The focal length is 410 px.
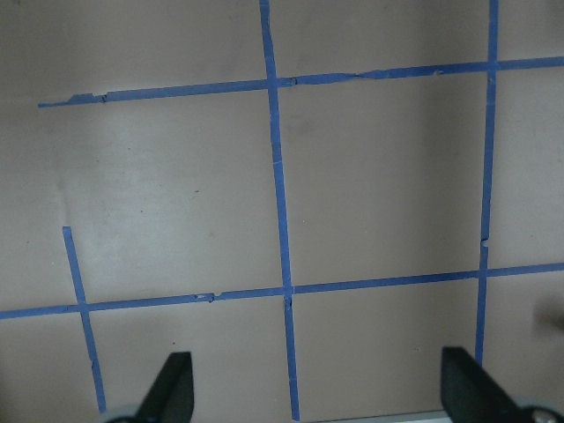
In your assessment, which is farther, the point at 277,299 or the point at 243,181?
the point at 277,299

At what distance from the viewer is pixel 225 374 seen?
0.526 m

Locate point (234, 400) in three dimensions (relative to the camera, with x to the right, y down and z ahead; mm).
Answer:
(-64, 247, 536)

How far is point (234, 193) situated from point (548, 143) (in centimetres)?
36.0

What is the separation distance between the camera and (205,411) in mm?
539

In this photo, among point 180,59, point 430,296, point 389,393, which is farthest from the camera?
point 389,393

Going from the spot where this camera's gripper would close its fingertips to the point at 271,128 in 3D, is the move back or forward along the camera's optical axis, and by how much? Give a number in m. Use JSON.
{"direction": "forward", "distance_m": 0.289}

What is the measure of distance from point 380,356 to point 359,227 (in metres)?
0.177

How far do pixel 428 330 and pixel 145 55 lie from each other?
46.2 centimetres

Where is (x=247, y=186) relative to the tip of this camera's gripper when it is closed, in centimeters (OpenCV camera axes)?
(-5.3, -8.6, 30.4)

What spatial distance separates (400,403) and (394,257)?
0.208 meters

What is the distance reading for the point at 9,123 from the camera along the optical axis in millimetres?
439

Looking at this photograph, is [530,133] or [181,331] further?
[181,331]

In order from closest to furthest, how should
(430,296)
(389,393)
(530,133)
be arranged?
1. (530,133)
2. (430,296)
3. (389,393)

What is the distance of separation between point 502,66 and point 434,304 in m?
0.285

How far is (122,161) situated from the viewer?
45.3 centimetres

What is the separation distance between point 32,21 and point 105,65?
8.2 cm

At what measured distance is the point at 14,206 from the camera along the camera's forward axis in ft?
1.515

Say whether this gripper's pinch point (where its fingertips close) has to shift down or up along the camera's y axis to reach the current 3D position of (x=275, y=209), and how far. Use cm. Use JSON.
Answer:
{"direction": "up", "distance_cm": 6.0}

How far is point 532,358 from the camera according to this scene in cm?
53.5

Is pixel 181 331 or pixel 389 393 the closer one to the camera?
pixel 181 331

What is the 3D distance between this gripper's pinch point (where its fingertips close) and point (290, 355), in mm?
383

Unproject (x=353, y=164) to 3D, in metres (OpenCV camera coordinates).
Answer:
(0.079, -0.053, 0.462)

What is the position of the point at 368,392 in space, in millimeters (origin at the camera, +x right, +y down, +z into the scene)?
(112, 239, 540)

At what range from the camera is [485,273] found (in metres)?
0.502

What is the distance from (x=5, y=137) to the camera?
1.451 ft

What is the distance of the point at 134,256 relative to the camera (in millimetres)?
481
